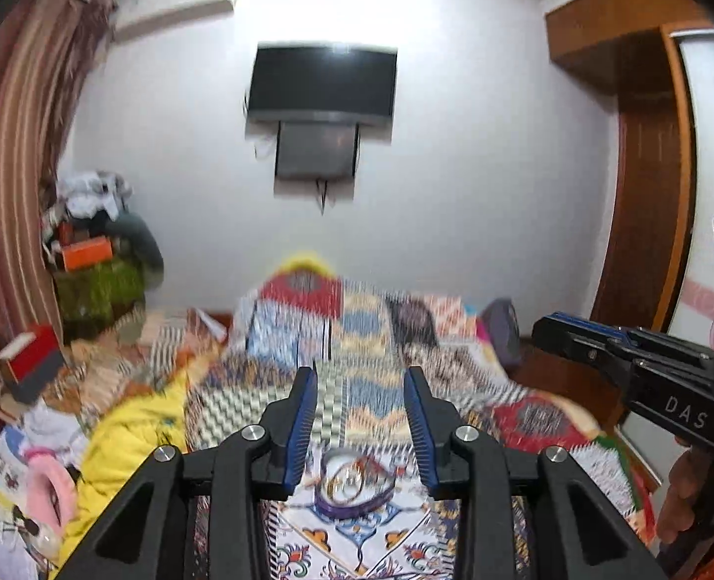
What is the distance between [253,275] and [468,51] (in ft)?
5.993

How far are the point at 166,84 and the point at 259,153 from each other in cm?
79.6

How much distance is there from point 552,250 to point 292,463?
2.148m

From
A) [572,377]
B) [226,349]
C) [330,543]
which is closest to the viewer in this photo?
[330,543]

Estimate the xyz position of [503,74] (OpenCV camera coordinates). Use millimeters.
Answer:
(873, -1312, 1332)

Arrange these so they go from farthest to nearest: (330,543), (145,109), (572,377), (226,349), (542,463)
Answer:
1. (572,377)
2. (145,109)
3. (226,349)
4. (330,543)
5. (542,463)

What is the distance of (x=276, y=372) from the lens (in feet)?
2.120

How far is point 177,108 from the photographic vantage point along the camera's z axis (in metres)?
1.259

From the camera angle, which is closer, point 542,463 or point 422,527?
point 542,463

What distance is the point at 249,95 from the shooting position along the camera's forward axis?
1.236 meters

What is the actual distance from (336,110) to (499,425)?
145.7 centimetres

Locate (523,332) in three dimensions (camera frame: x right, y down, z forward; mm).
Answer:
(1189, 297, 1928)

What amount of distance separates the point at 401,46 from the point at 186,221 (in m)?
1.537

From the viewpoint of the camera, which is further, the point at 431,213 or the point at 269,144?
the point at 431,213

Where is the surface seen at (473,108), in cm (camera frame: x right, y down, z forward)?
(65.4, -103.6, 140.6)

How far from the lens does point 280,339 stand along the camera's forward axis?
28.93 inches

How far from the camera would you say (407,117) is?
141.2 cm

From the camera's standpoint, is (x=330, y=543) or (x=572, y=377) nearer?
(x=330, y=543)

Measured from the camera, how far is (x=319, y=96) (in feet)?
4.194

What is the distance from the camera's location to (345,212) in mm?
1563

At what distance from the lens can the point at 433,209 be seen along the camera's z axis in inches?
62.71

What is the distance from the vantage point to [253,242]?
1.570 metres

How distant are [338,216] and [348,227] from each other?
0.079 metres
